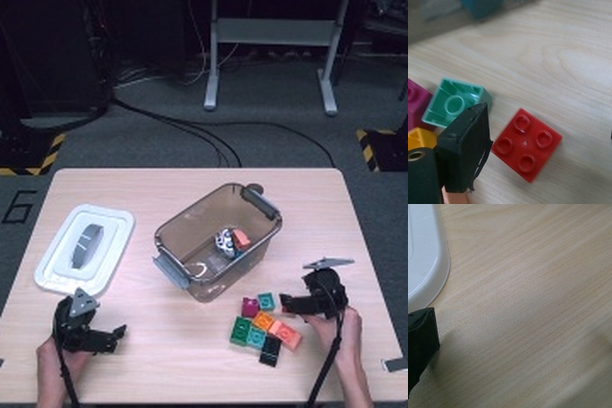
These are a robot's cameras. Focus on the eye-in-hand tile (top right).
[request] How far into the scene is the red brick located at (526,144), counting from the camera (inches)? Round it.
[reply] 4 in
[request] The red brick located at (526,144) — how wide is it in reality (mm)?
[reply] 32 mm
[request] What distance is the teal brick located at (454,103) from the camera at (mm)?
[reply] 123 mm
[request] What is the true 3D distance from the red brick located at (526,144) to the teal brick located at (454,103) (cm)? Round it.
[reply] 6 cm
